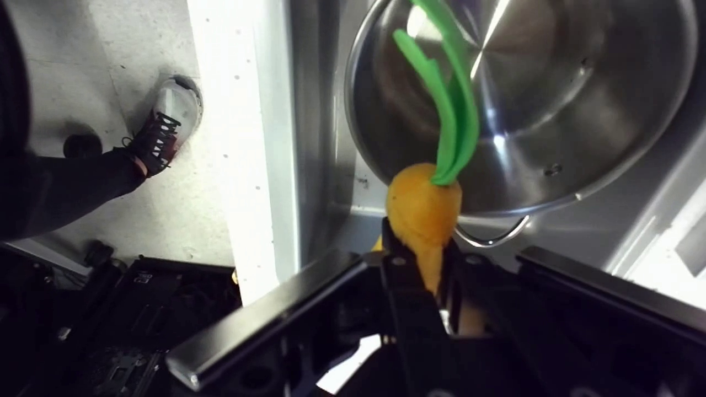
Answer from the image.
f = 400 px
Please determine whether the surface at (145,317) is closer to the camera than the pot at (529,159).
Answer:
No.
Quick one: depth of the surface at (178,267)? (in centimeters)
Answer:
~123 cm.
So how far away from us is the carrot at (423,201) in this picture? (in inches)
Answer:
~6 in.
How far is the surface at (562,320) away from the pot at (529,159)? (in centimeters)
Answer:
~14 cm.
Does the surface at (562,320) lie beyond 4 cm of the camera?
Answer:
Yes.
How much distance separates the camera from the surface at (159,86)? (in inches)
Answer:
~34 in.
